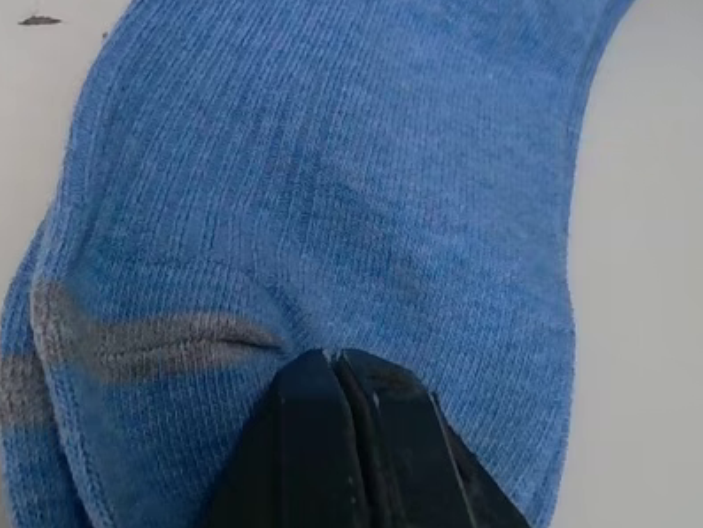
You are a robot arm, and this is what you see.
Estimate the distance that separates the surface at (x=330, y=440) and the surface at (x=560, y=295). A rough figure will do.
7 cm
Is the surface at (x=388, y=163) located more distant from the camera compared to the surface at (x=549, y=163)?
no
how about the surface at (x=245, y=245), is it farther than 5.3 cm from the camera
yes
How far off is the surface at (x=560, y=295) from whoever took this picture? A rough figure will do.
12 cm
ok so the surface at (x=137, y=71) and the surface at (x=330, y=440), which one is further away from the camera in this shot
the surface at (x=137, y=71)
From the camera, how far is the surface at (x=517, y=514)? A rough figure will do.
7 cm
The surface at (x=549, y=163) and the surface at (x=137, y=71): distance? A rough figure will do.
8 cm
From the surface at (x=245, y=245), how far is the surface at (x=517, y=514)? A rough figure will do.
5 cm
